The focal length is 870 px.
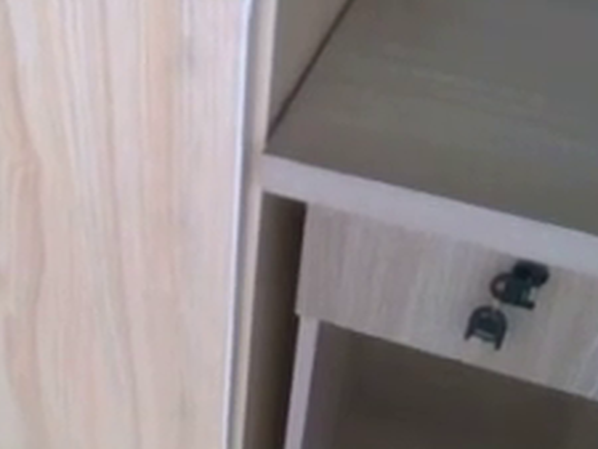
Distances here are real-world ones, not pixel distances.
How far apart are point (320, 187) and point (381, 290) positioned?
3.70 inches

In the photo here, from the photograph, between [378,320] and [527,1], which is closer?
[378,320]

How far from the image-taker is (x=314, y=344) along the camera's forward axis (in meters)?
0.66

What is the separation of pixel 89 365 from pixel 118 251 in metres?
0.14

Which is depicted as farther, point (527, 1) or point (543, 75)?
point (527, 1)

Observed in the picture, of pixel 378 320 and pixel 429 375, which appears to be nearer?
pixel 378 320

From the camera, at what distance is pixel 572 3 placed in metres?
0.70

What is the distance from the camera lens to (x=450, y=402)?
1.10 metres

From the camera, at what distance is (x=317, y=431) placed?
2.696 ft

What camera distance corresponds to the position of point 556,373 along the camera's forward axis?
59.6 cm

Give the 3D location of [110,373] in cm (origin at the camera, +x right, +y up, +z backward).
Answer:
(-15.9, -12.6, -71.6)

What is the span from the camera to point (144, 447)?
0.77 meters

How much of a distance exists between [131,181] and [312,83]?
5.34 inches

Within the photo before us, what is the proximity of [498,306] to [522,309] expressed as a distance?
0.047 feet

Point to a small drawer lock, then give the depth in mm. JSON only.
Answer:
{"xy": [522, 288], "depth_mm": 538}

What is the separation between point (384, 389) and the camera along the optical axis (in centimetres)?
110.1

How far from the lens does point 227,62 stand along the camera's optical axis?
506mm

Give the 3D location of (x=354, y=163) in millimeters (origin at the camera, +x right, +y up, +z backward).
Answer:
(32, 34, -539)
